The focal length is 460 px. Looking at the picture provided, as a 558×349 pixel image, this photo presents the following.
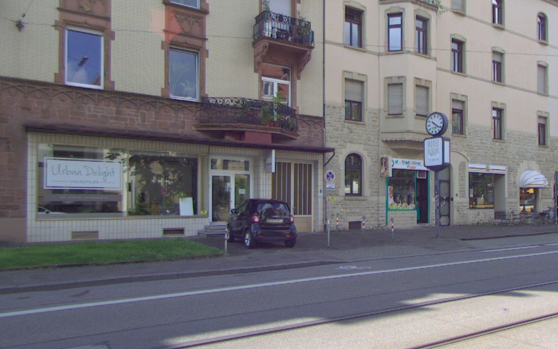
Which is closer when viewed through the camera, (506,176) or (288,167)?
(288,167)

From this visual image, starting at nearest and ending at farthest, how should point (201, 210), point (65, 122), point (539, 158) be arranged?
point (65, 122) → point (201, 210) → point (539, 158)

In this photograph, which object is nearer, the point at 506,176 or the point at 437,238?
the point at 437,238

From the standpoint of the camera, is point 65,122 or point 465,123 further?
point 465,123

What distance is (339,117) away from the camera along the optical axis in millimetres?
21615

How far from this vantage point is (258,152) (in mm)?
19425

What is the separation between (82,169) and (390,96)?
47.1 ft

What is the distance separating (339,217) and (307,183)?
87.8 inches

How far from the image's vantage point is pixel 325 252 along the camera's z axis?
44.7 ft

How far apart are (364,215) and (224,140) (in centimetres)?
814

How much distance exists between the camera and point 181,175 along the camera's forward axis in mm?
23537

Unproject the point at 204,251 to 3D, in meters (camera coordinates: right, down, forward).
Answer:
(-1.95, 1.98, 12.34)

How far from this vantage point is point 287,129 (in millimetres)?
19607

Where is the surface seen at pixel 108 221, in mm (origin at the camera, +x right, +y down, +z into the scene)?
(-5898, 1612, 16516)

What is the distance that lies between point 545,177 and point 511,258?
2230 centimetres

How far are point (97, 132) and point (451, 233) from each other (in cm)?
1435

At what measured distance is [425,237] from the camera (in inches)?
695

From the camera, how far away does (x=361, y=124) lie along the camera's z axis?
22242 mm

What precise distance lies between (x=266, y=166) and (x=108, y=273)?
10137 mm

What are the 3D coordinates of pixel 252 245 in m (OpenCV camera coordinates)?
(-0.79, 2.13, 14.25)

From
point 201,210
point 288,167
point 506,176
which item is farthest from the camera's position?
point 506,176

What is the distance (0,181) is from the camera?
15.1 m

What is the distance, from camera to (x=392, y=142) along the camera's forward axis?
22.8 metres
